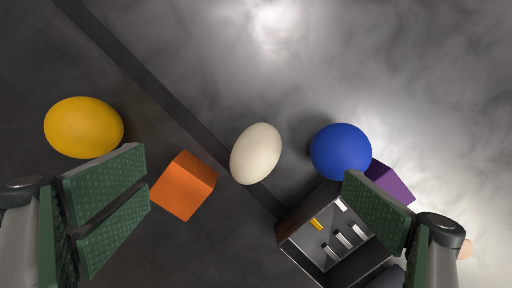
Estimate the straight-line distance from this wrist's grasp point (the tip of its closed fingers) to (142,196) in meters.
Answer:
0.084

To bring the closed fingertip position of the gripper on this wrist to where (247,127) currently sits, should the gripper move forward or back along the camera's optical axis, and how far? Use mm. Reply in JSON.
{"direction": "forward", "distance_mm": 82}

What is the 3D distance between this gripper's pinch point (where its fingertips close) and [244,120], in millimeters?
100

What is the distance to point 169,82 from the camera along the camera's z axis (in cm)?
23.8

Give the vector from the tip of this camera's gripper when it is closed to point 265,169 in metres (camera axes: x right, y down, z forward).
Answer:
(0.018, -0.004, 0.044)

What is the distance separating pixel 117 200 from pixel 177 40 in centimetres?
17.6

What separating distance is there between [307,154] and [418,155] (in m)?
0.150

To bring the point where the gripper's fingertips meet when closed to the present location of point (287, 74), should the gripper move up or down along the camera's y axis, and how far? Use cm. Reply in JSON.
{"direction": "up", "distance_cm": 11.2}

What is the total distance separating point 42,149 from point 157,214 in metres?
0.162

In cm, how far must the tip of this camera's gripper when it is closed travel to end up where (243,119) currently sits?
10.0

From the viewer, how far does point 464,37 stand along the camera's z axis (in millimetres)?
234

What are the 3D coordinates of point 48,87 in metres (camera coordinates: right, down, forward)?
(-0.240, -0.065, 0.236)

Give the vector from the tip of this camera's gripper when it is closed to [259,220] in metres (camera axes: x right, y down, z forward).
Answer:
(0.013, 0.079, 0.120)

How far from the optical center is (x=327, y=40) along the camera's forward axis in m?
0.230

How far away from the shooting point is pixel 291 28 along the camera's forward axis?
0.226m

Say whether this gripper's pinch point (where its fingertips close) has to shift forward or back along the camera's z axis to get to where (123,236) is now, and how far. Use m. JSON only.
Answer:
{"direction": "back", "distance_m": 0.033}

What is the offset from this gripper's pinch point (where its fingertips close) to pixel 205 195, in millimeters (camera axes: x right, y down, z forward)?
(-49, 27, 56)

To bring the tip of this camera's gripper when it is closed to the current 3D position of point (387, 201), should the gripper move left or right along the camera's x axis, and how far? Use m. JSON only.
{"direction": "right", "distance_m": 0.088}

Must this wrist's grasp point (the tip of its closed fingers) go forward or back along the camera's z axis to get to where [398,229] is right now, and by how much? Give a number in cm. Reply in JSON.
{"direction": "back", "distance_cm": 6.0}

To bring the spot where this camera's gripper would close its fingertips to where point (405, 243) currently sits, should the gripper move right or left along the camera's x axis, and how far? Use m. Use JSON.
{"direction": "right", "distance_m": 0.096}
